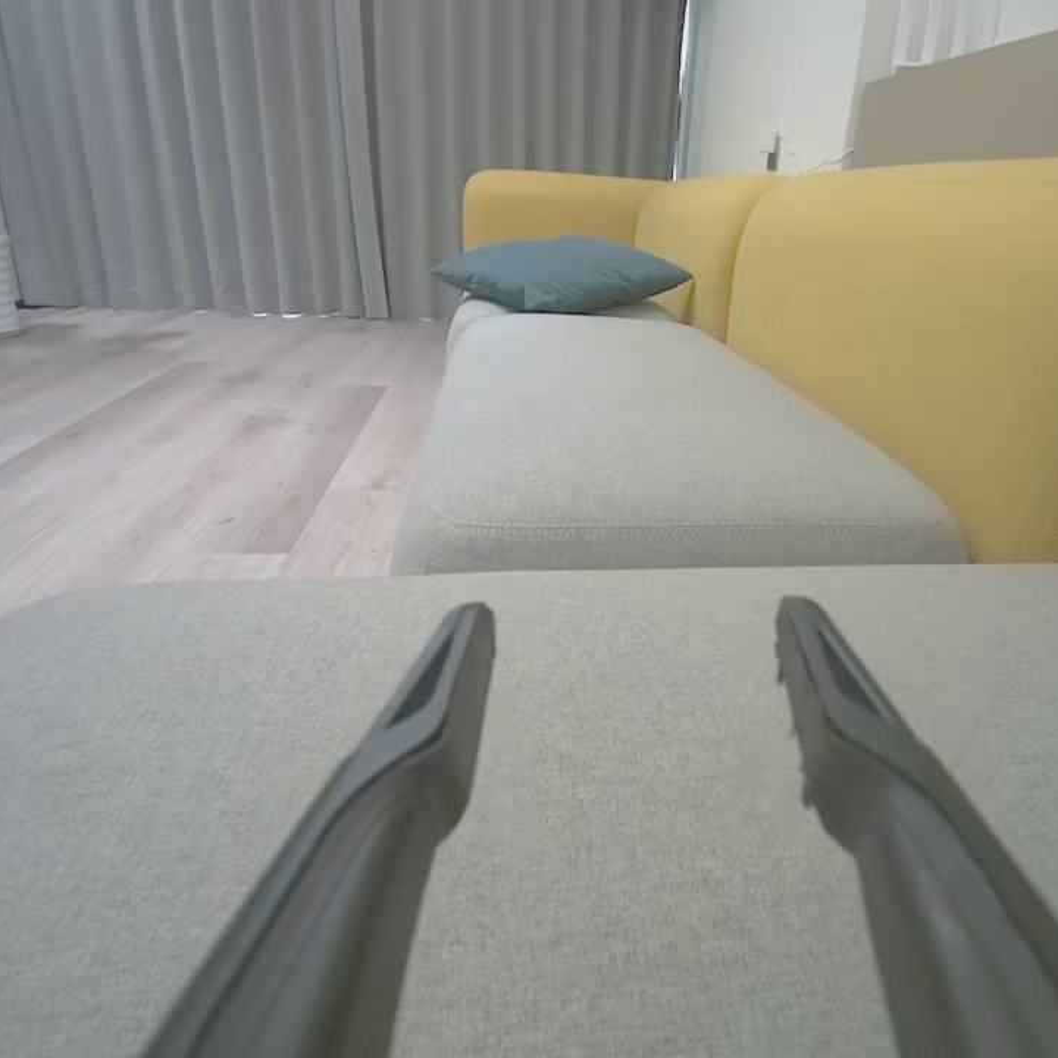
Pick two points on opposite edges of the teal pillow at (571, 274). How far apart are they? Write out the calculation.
Physical size ≈ 64.6 cm
Edge pixels: (434, 274), (689, 274)
Size in the image = 689 - 434 = 255 px
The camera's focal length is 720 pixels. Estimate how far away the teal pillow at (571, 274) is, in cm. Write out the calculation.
Distance from the camera = focal length · physical size / size in the image = 720 · 64.6 / 255 = 182.4 cm
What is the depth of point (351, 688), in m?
0.342
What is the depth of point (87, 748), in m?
0.298
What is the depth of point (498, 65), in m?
3.173
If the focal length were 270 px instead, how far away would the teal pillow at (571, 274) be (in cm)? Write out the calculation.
Distance from the camera = focal length · physical size / size in the image = 270 · 64.6 / 255 = 68.4 cm
